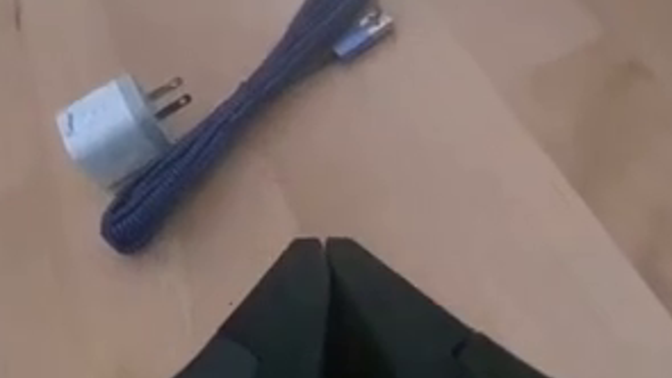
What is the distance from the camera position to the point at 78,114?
30.4cm

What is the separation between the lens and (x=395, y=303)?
84mm

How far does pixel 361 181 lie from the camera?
291 mm

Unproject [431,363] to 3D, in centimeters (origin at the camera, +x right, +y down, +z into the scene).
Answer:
(0.9, 1.6, 7.0)

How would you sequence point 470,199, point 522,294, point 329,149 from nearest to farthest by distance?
point 522,294
point 470,199
point 329,149

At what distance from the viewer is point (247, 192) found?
302mm

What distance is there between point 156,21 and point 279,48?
3.44 inches

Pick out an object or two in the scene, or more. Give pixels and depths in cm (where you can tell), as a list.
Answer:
- white plug cube [110, 128]: 29.8 cm
- purple strap-like cable [233, 110]

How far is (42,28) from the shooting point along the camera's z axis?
15.46 inches

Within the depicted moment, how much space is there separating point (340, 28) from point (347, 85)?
1.10 inches

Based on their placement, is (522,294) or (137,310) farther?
(137,310)

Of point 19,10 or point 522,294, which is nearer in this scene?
point 522,294

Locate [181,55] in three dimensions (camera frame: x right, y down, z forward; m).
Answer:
(-0.076, -0.065, 0.353)

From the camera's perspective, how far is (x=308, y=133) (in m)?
0.309

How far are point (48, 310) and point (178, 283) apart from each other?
59 millimetres

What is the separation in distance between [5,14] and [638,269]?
35.4cm

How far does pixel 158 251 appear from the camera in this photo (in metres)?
0.297

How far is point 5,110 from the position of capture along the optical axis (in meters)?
0.366
